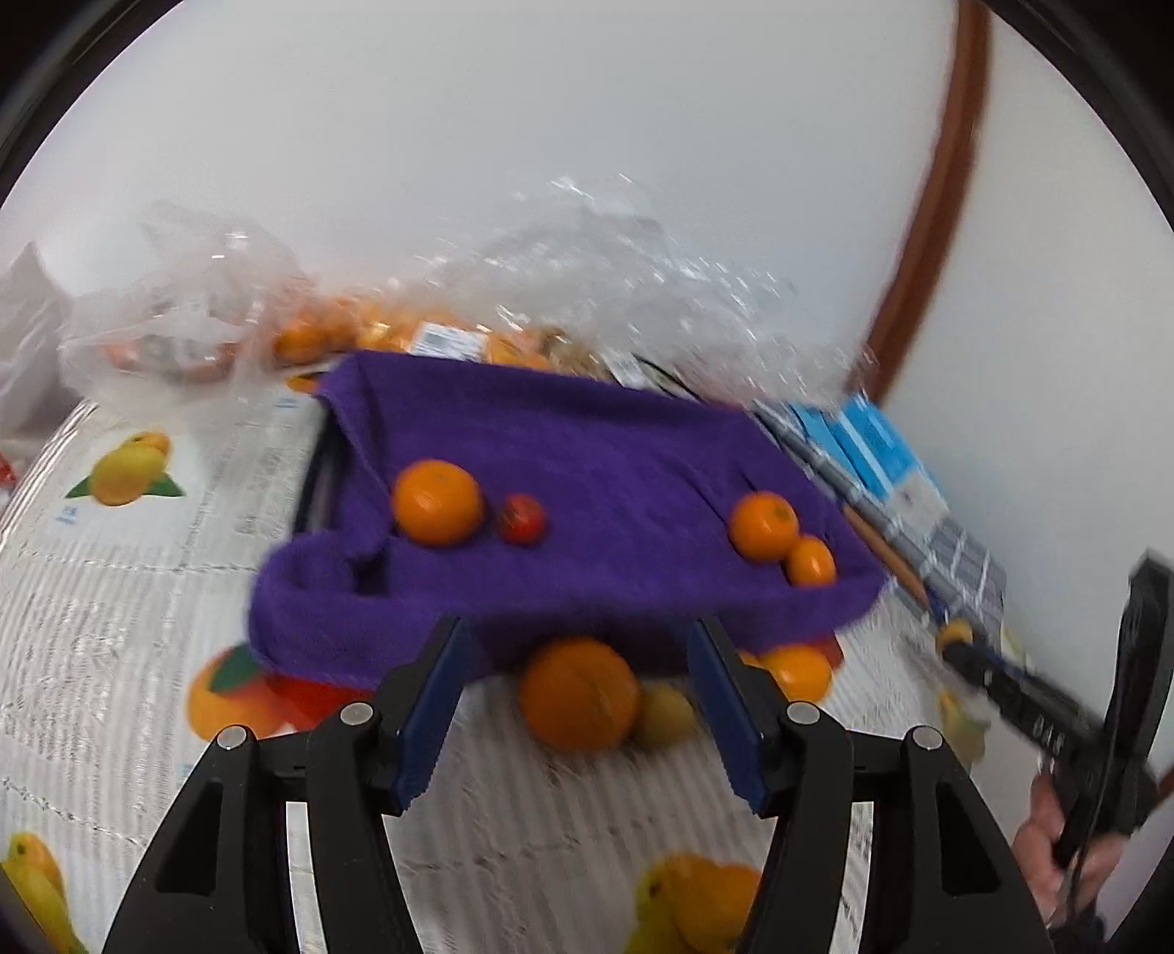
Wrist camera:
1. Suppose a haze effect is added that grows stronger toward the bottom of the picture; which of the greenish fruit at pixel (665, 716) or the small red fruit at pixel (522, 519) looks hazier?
the greenish fruit
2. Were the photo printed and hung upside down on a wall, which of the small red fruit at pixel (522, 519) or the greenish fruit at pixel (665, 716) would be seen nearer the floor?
the small red fruit
